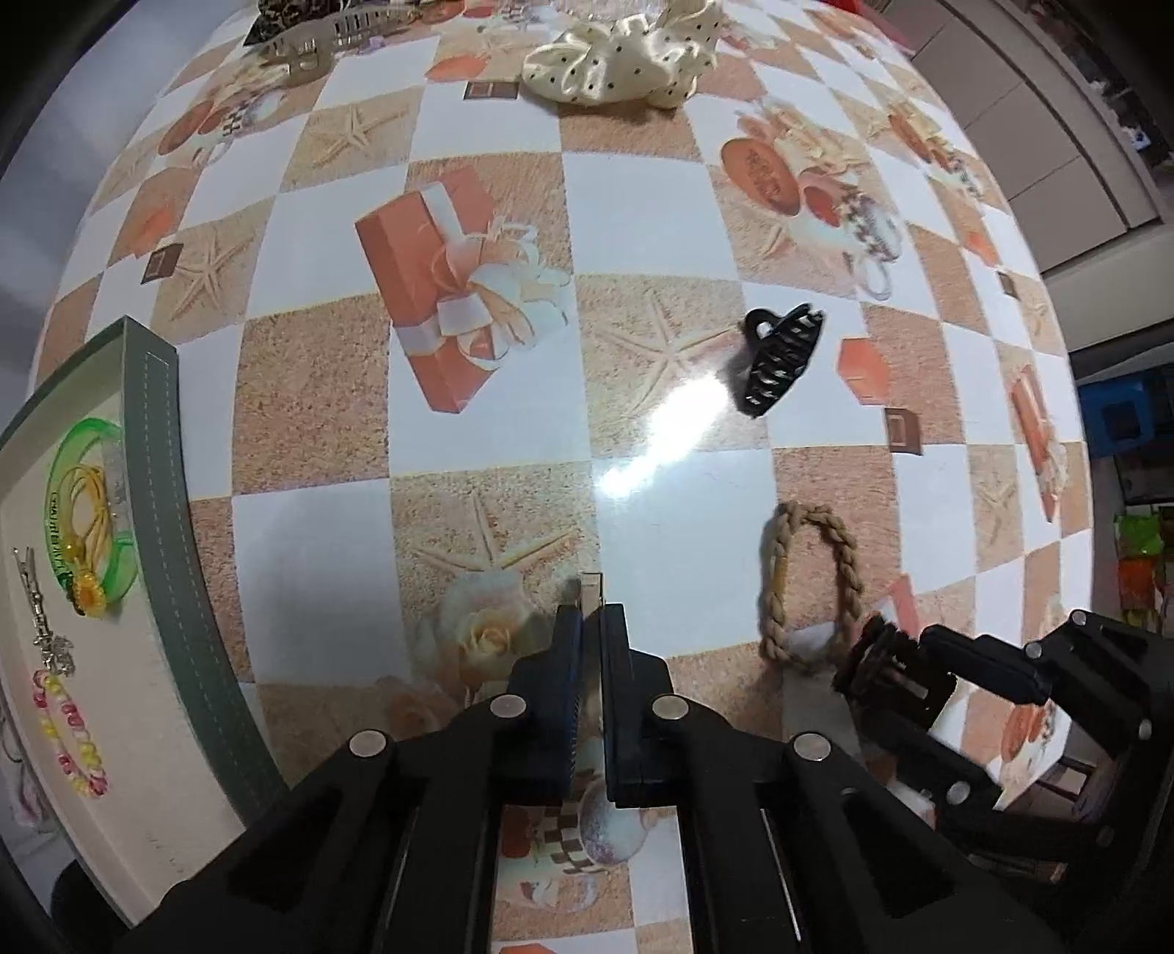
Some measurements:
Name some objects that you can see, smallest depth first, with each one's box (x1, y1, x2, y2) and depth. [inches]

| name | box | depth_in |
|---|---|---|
| black hair claw clip | [740, 304, 825, 418] | 5.2 |
| brown braided bracelet | [762, 500, 863, 672] | 5.9 |

